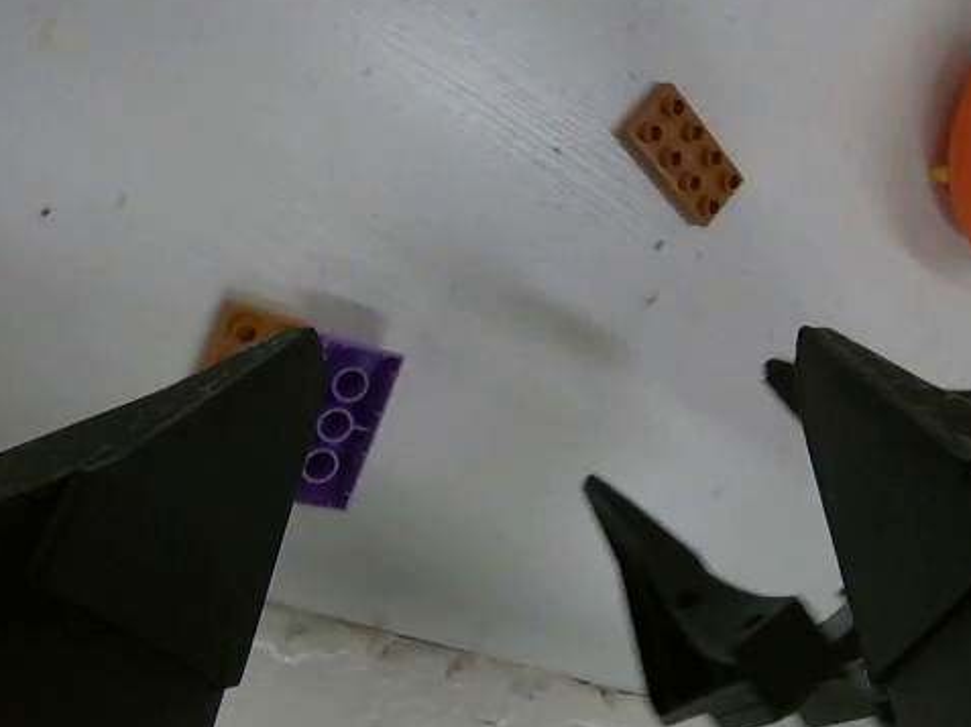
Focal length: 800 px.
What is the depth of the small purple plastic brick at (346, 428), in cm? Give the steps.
Physical span ~ 6.4 cm
Edges: (332, 508), (362, 344)
Span in pixels = sqrt((362 - 332)**2 + (508 - 344)**2) = 167 px
Depth = focal length * physical span / span in pixels = 800 * 6.4 / 167 = 30.7 cm
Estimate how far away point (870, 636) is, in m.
0.113
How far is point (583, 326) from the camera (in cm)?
36.2
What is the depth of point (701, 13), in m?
0.363
